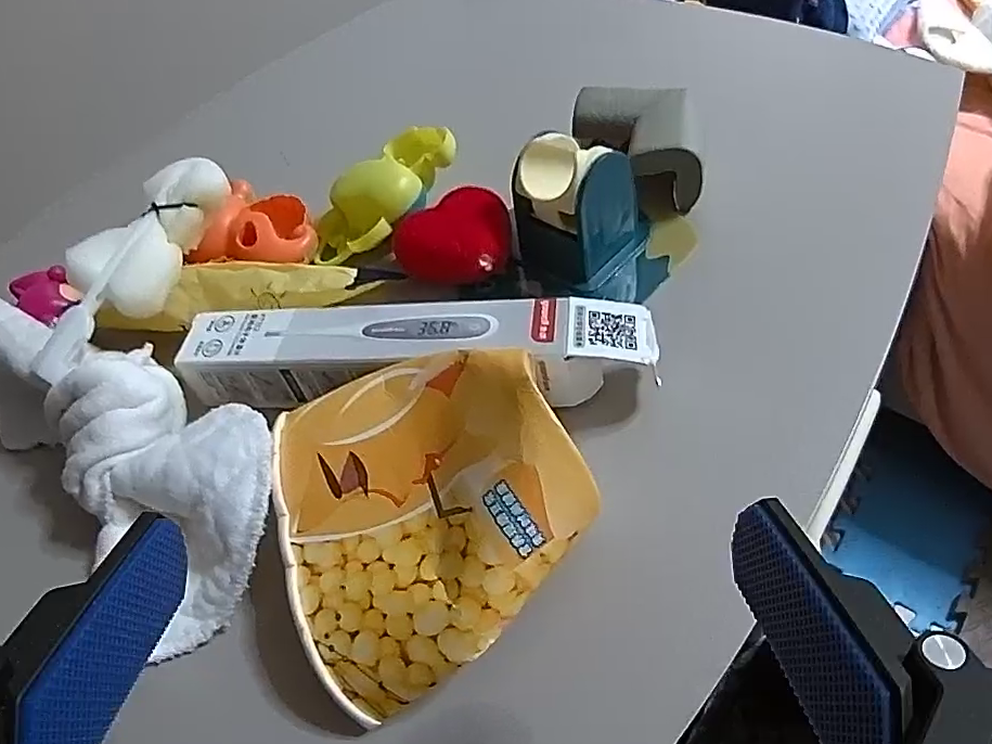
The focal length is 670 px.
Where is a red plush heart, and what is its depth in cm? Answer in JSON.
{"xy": [460, 240], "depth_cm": 25.1}
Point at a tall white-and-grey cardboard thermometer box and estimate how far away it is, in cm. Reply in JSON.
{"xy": [237, 357], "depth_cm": 22.2}
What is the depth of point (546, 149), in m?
0.238
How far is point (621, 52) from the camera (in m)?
0.400
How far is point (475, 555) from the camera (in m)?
0.146
